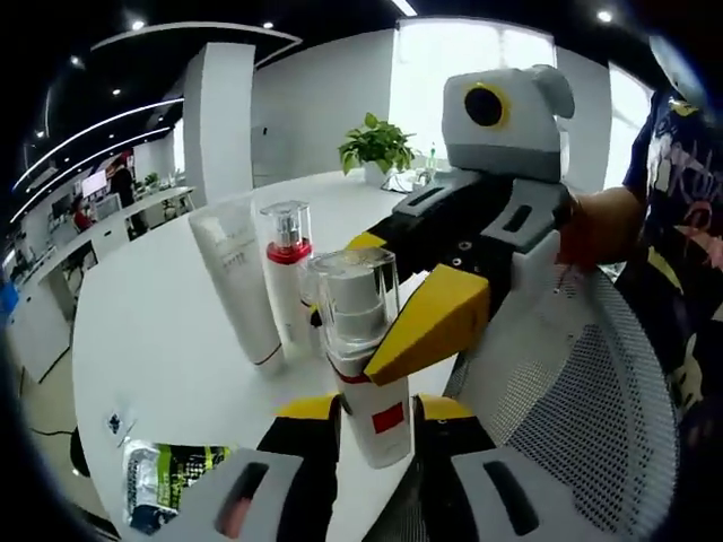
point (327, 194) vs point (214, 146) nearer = point (327, 194)
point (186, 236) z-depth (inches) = 22.6
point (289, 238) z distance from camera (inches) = 8.0
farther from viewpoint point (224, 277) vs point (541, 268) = point (224, 277)
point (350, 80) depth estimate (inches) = 76.7
